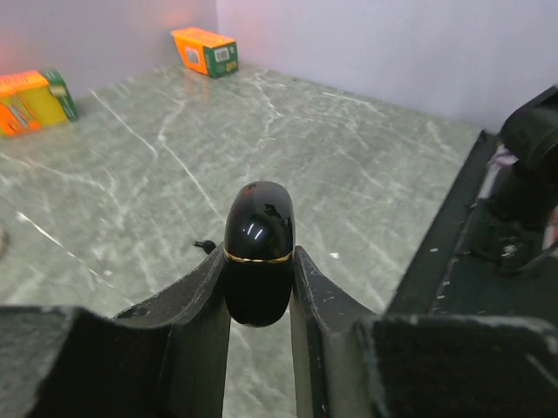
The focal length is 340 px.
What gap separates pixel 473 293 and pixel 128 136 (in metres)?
0.547

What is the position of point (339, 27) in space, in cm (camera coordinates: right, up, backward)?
(12.9, 38.4, -70.7)

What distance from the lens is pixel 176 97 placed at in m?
0.688

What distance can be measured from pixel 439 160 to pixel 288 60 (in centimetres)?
46.9

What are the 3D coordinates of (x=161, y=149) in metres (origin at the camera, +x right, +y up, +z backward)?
(-0.185, 0.099, -0.543)

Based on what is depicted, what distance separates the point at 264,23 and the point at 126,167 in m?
0.525

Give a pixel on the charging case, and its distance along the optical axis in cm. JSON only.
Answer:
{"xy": [259, 234], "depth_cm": 10.9}

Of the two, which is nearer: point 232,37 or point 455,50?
point 455,50

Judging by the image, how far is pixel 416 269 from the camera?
374 mm

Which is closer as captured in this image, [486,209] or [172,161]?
[486,209]

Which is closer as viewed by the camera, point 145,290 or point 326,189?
point 145,290

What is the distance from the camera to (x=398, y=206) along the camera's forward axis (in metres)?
0.446

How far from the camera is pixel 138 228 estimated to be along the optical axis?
0.409 meters

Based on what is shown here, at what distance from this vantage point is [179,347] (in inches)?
2.47

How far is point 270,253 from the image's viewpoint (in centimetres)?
10.9

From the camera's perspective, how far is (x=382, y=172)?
502mm

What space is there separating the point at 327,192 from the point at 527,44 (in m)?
0.424

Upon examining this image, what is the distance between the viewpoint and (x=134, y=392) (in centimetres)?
5.2
